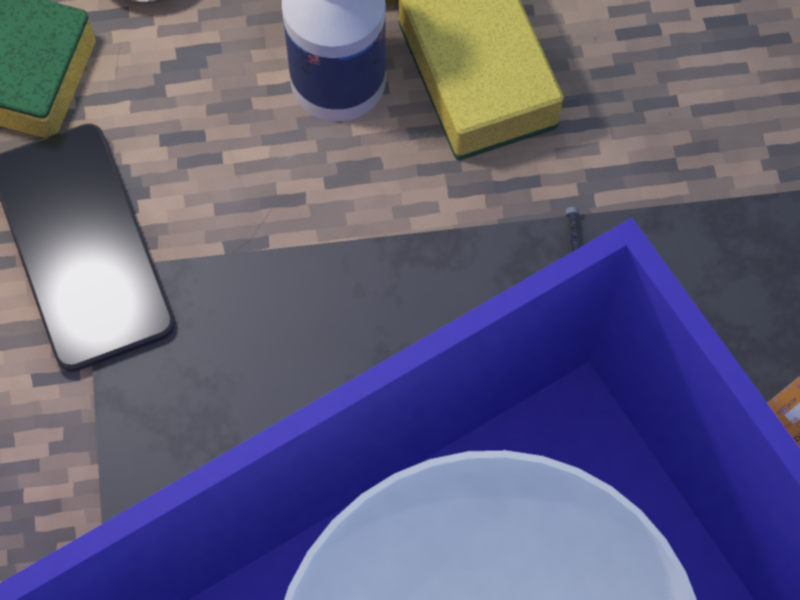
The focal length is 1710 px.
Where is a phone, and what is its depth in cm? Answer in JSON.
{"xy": [82, 248], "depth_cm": 98.7}
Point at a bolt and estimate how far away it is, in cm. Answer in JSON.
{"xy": [573, 226], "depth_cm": 99.7}
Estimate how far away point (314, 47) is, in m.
0.952
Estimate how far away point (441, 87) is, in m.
0.996
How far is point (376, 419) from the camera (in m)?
0.827
